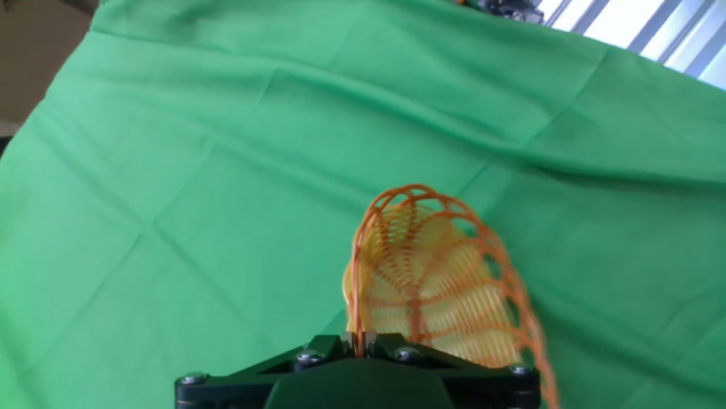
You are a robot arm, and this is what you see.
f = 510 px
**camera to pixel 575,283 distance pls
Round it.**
0.35 m

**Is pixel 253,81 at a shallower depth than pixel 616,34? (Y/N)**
N

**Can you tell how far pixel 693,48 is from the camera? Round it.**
0.35 m

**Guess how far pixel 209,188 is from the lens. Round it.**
0.45 m

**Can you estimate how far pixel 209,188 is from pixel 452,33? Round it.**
0.24 m

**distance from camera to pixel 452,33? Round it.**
0.40 m

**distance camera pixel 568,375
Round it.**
0.35 m

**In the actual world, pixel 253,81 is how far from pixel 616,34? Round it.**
0.29 m

